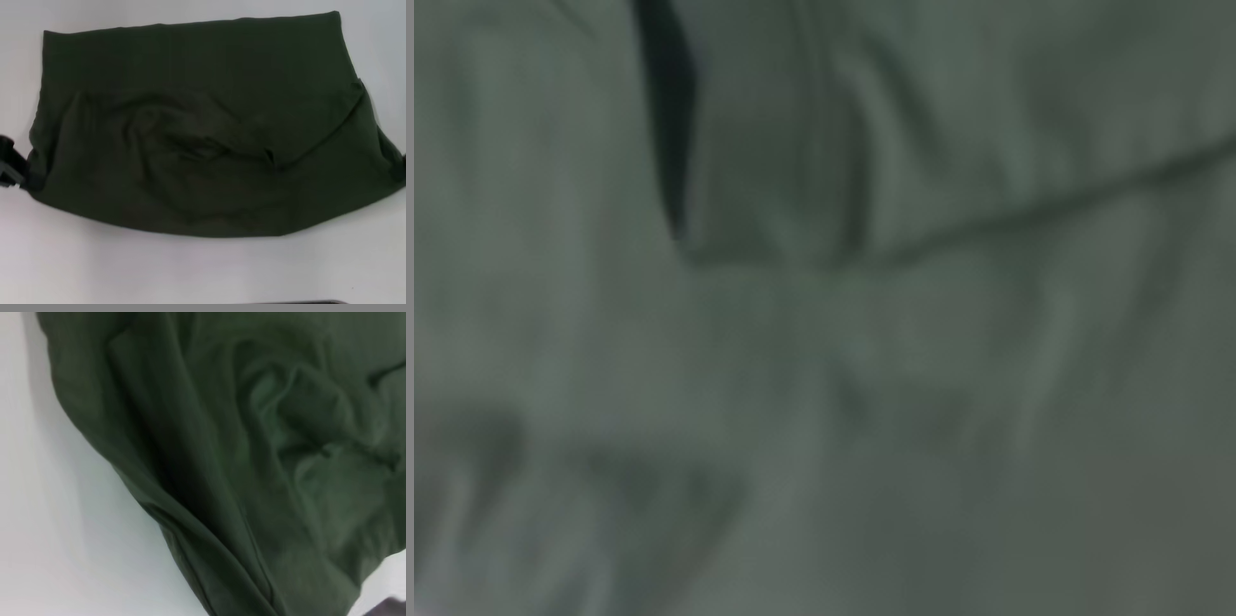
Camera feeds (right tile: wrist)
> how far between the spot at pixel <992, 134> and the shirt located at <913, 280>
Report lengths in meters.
0.032 m
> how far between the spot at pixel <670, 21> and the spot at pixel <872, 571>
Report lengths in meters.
0.121 m
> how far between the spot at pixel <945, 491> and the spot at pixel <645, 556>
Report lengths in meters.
0.072 m
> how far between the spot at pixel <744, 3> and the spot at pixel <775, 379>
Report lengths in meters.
0.076 m
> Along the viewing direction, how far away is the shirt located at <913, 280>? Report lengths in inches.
11.6 in
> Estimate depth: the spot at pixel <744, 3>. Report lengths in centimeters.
31.1 cm
